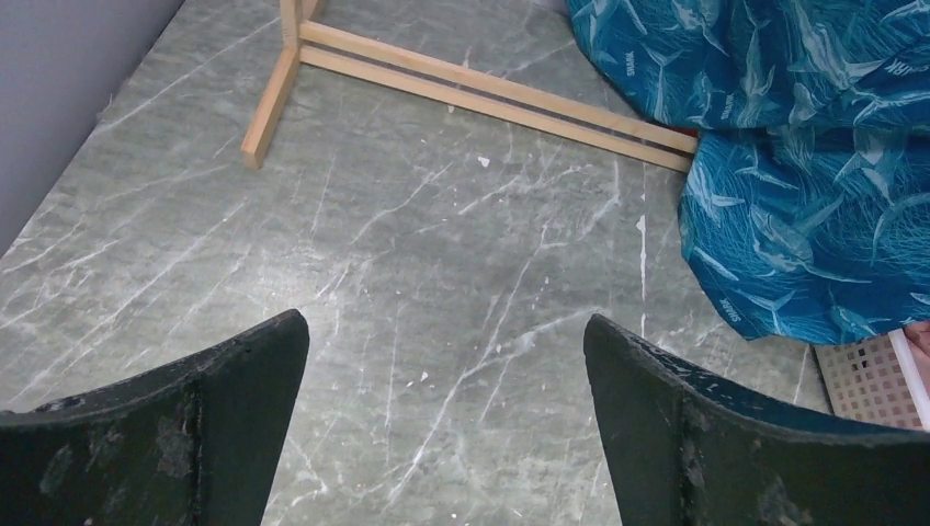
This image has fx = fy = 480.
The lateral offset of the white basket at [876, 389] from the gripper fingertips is three hundred fifty-eight millimetres right.
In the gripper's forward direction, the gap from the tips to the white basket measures ninety-three millimetres.
